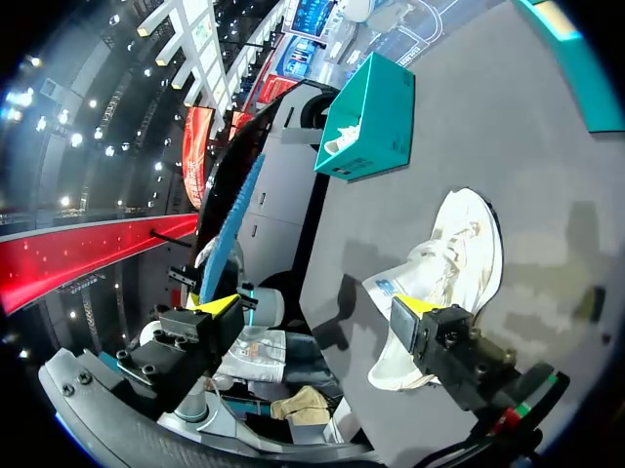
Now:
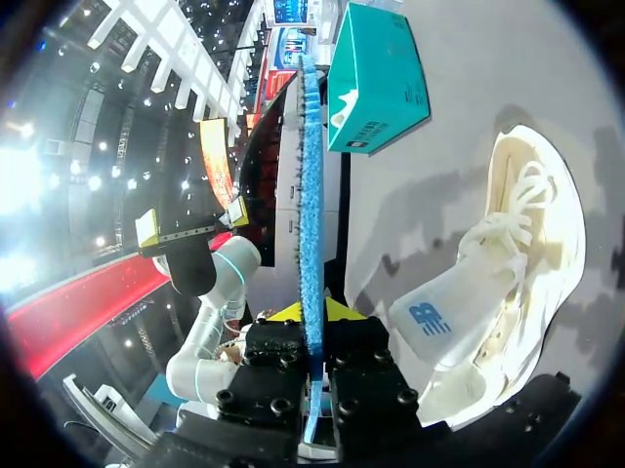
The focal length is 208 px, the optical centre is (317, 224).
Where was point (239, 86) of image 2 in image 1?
[236, 81]
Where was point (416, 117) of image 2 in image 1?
[396, 162]
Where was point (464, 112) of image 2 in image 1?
[435, 168]
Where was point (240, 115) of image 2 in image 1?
[228, 110]
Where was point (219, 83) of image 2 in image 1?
[218, 73]
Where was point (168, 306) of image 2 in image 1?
[116, 285]
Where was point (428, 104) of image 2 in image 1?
[409, 155]
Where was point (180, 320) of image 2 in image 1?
[125, 302]
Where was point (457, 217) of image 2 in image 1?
[412, 244]
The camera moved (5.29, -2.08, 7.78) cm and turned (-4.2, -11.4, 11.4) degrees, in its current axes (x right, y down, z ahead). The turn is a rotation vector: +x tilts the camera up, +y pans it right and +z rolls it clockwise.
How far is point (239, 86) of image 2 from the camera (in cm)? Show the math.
Same point in image 1: (236, 81)
Lens distortion: too large to triangulate
Depth by eye ~ 623.1 cm
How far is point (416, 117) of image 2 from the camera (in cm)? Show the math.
Same point in image 1: (396, 162)
Lens distortion: too large to triangulate
Depth by eye ~ 31.2 cm
